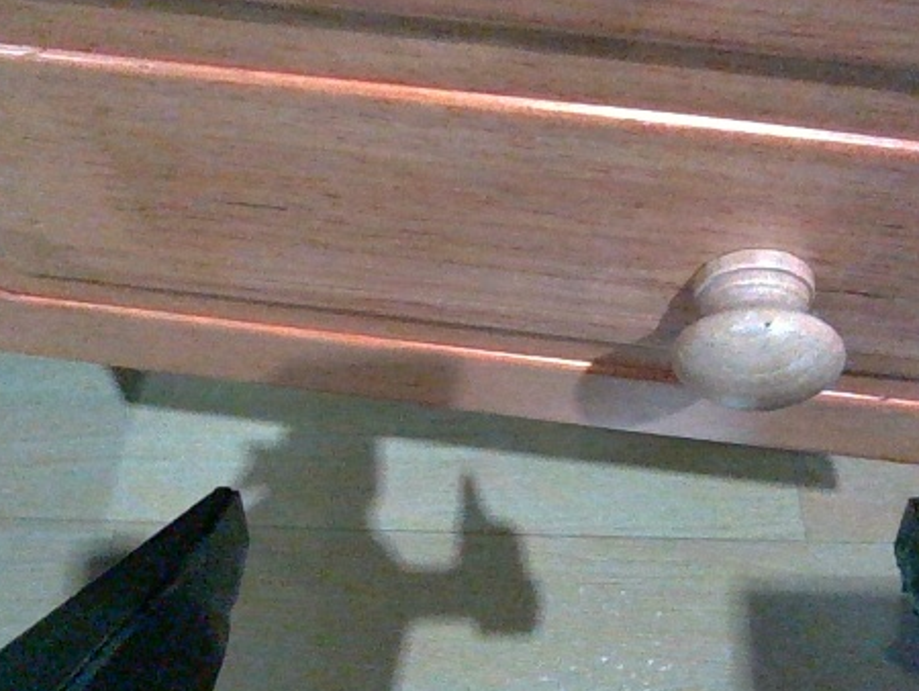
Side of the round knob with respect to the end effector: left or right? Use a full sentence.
Relative to the gripper, the round knob is on the right.
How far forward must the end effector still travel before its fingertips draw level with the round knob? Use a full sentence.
Moving straight along its axis, the tool tip reaches the level of the round knob after 25 mm.
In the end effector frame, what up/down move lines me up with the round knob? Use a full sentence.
In the gripper frame, the vertical correction needed to align with the round knob is 10 mm up.
